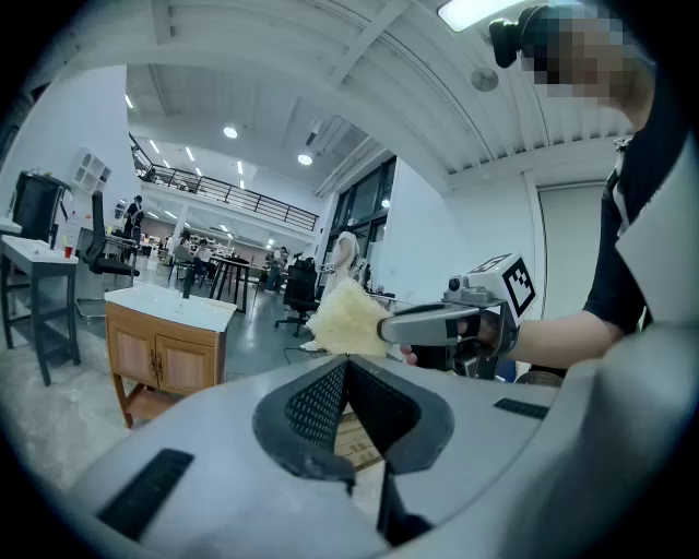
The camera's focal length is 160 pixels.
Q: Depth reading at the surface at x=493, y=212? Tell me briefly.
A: Close to 1.45 m.
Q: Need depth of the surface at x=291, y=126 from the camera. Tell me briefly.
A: Approximately 4.05 m.
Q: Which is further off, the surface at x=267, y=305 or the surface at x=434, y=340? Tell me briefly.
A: It would be the surface at x=267, y=305.
